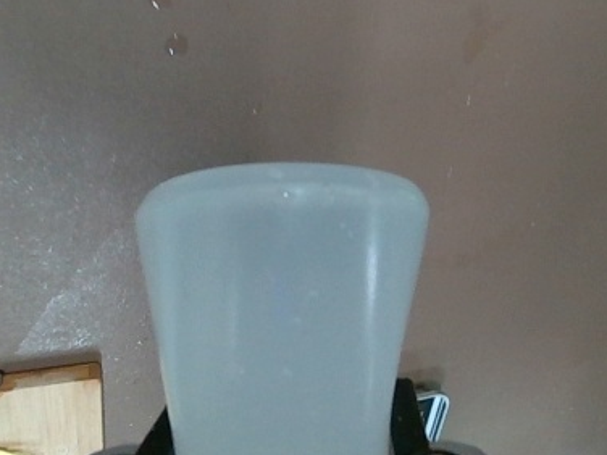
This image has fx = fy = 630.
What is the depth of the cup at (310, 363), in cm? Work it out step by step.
Actual size ~ 4.9 cm
Edges: (160, 363), (397, 363)
Apparent size = 397 - 160 = 237 px
Distance = focal length * actual size / apparent size = 630 * 4.9 / 237 = 13.0 cm
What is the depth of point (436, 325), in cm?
55.0
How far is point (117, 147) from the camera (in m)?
0.363
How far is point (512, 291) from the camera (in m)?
0.566
